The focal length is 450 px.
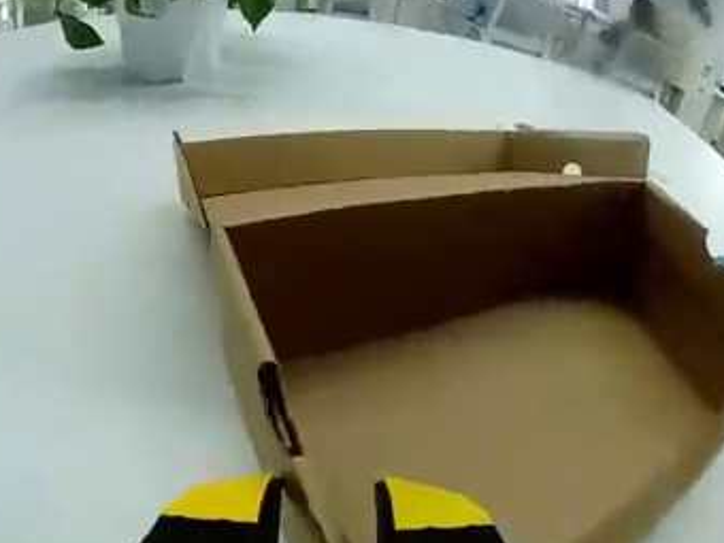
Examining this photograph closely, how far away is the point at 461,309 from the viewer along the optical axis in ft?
0.844

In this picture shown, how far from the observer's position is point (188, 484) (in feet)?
0.550

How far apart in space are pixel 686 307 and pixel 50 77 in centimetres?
79.2

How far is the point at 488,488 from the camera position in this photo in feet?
0.577

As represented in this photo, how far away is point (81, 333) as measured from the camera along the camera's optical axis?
212 mm

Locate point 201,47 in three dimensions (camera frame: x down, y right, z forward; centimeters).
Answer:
(-27.9, -19.5, 48.1)

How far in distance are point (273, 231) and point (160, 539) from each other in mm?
118

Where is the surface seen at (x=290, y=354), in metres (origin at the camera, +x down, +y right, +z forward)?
(0.039, -0.033, 0.207)

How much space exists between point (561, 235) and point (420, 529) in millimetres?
225

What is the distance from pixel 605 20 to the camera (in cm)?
279.7

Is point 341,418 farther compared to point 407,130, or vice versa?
point 407,130

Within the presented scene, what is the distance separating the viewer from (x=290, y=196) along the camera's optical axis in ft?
1.014

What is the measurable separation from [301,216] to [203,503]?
0.111 metres

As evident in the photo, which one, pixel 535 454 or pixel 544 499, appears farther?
pixel 535 454

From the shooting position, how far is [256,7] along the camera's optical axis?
40.7cm

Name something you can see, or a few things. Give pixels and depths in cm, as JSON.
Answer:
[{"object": "open brown cardboard shoe box", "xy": [478, 407], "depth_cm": 21.2}]

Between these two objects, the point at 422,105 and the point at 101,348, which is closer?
the point at 101,348

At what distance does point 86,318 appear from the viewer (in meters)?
0.220
